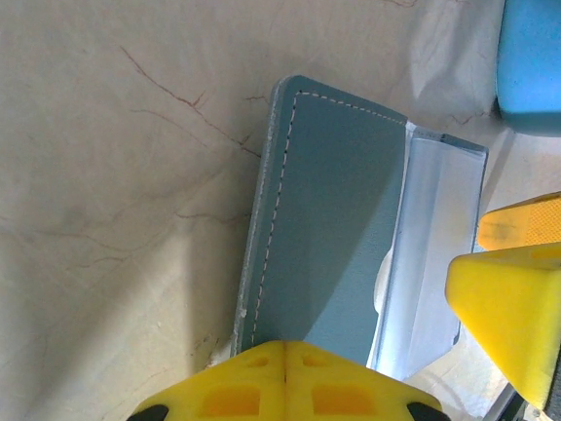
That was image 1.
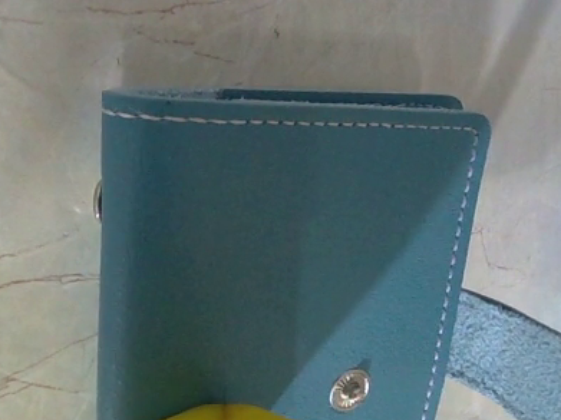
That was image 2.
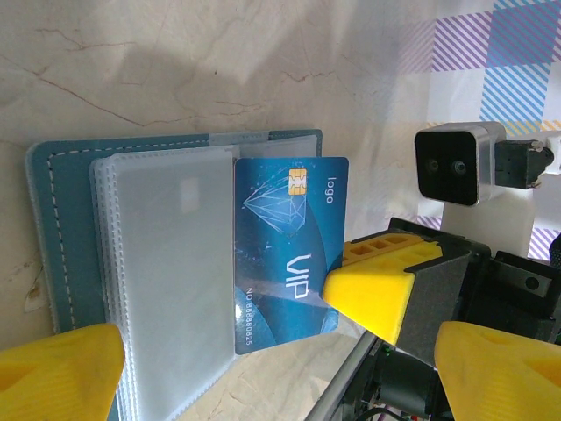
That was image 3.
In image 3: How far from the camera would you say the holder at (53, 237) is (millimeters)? ~84 mm
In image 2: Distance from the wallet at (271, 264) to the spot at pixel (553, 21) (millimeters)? ~131 mm
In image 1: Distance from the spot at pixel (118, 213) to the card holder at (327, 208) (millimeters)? ~49 mm
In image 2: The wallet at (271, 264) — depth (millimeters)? ~85 mm
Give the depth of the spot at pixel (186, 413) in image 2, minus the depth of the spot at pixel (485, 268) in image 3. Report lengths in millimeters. -94 mm
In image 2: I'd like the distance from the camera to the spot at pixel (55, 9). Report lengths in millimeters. ~71 mm
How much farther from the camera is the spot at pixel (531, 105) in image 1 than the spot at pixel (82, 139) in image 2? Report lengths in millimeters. 108 mm
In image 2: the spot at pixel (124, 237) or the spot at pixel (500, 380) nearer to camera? The spot at pixel (124, 237)
